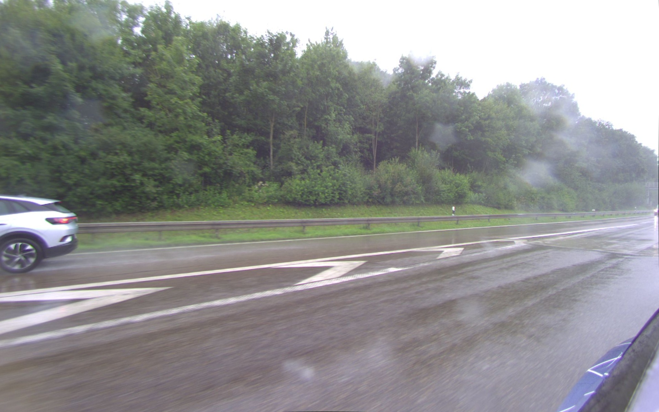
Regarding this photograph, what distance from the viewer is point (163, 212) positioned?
1673 centimetres

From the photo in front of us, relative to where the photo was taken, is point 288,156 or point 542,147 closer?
point 288,156

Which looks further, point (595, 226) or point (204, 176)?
point (595, 226)

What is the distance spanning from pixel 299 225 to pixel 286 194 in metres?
5.59

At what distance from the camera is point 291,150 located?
22.9 m

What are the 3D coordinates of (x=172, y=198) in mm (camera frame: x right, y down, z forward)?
(-7875, -188, 17568)

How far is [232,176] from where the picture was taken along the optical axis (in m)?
19.7

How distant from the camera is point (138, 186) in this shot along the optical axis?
15985 millimetres

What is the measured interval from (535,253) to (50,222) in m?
12.7

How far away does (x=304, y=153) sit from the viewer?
2325cm

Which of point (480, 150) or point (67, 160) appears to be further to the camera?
point (480, 150)

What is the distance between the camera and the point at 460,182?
1191 inches

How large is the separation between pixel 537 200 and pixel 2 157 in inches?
1816

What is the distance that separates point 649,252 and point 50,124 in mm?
21880

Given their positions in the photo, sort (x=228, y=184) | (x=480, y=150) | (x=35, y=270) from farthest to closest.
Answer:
(x=480, y=150), (x=228, y=184), (x=35, y=270)

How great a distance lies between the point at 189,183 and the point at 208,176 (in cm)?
144

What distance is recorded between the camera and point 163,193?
16.9m

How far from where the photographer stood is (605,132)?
250 feet

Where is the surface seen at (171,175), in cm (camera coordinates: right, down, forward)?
(-766, -126, 1696)

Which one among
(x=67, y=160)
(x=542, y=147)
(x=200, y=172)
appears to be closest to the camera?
(x=67, y=160)

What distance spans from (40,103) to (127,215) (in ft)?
18.2

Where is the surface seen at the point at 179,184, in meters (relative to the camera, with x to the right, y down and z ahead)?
(-7.72, -0.90, 18.03)

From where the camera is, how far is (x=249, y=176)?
20.5m
